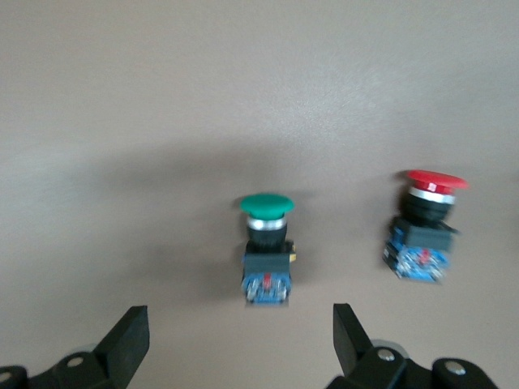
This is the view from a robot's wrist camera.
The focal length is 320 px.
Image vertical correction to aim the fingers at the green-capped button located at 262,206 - up
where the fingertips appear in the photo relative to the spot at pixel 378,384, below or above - above
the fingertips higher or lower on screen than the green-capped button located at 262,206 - lower
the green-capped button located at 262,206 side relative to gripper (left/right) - right
